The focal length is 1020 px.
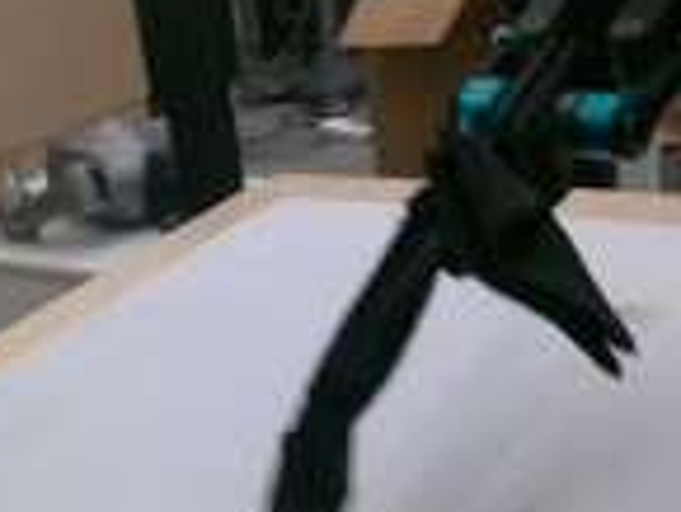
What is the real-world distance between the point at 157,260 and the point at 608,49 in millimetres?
478

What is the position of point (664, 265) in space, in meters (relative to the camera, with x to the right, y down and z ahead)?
(0.178, 0.007, 0.583)

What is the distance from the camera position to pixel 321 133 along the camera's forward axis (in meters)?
3.41

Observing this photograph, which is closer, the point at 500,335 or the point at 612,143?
the point at 612,143

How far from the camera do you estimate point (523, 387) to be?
47.1 centimetres

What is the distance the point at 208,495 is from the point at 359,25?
6.927ft

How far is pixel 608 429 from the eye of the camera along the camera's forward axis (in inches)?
16.97

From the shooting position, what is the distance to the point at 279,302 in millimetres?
586

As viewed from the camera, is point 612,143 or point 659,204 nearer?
point 612,143

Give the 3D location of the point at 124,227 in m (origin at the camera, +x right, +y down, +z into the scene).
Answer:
(-0.558, -0.070, 2.604)

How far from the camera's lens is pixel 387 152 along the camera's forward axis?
2.52 m

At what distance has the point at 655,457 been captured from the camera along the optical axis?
1.341 ft

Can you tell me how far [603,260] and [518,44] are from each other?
346mm

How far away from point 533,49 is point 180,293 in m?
0.39

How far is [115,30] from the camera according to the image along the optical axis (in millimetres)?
3611

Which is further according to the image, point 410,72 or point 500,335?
point 410,72

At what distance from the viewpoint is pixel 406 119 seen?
2455mm

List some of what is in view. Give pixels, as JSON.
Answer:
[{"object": "strap", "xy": [326, 462]}]
